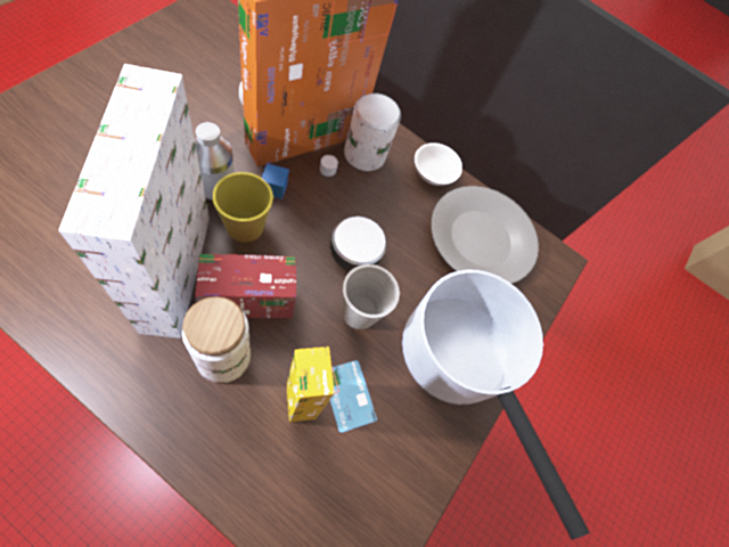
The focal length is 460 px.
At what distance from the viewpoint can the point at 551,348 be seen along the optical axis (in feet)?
4.97

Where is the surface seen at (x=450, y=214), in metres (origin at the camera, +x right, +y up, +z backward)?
(0.147, 0.100, -0.785)

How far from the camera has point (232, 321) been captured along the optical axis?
496 mm

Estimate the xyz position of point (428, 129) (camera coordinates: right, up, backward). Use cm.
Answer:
(16.8, 37.7, -120.3)

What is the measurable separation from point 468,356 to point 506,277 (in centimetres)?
15.0

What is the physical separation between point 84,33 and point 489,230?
5.678ft

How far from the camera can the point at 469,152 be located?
1173 mm

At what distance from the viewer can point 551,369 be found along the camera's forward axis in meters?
1.48

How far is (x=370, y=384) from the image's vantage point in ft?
2.11

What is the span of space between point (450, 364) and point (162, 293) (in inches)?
15.98

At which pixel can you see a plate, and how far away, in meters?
(484,233), 0.789 meters

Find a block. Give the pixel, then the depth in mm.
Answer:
[276, 179], 713 mm

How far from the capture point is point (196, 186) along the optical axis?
586 mm

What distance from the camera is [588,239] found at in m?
1.74

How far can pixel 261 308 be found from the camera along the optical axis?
2.020 feet

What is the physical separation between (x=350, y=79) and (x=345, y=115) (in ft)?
0.25

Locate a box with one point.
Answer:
[250, 283]

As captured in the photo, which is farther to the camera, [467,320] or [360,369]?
[467,320]

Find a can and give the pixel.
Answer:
[371,131]

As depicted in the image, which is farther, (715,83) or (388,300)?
(715,83)

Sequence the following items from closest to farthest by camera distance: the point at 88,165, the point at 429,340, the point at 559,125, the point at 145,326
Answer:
the point at 88,165
the point at 145,326
the point at 429,340
the point at 559,125
